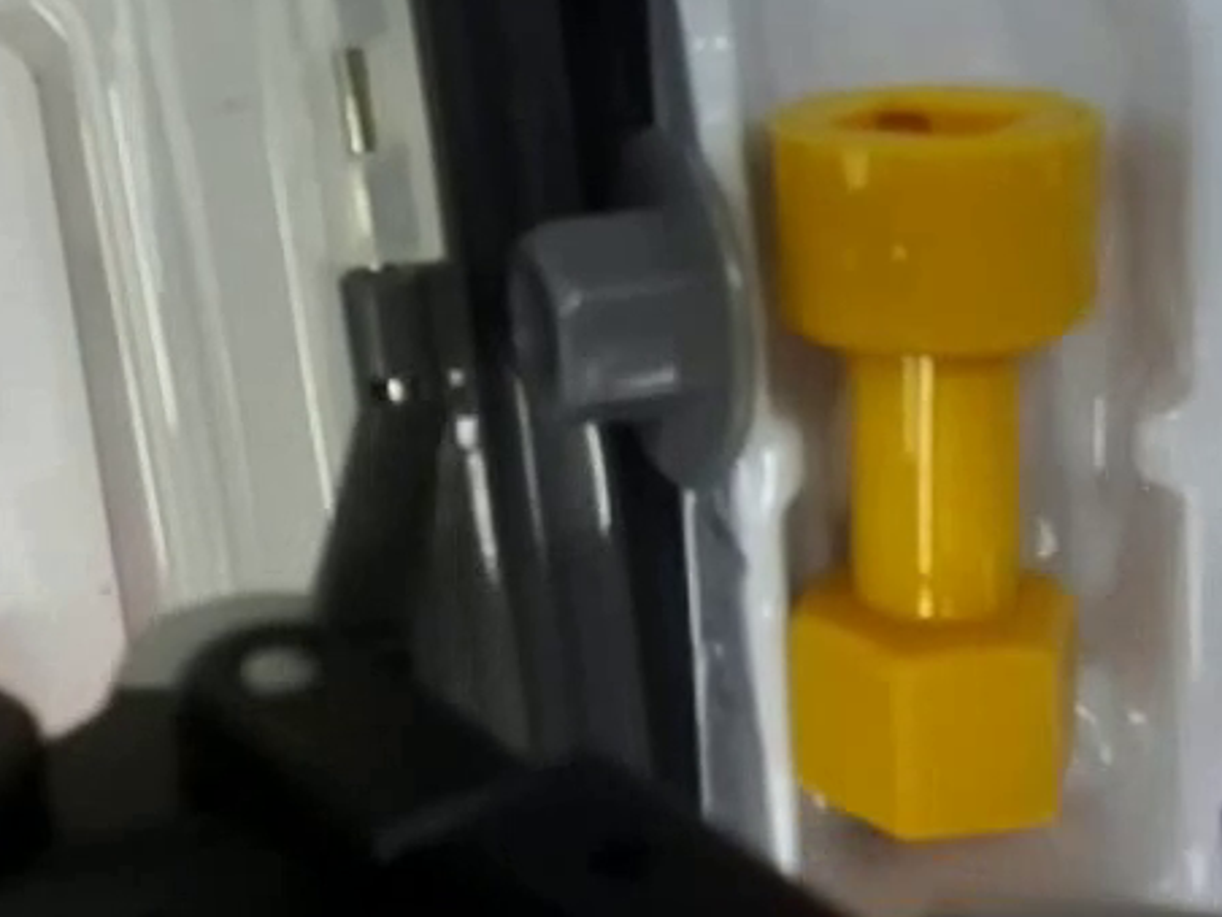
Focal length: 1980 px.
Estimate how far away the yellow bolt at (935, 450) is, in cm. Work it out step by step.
True size ≈ 7.0 cm
Edge pixels: (935, 87), (935, 837)
Apparent size = 837 - 87 = 750 px
Distance = focal length * true size / apparent size = 1980 * 7.0 / 750 = 18.5 cm
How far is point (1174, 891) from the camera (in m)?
0.193
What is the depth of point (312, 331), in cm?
22.1
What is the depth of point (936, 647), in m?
0.182
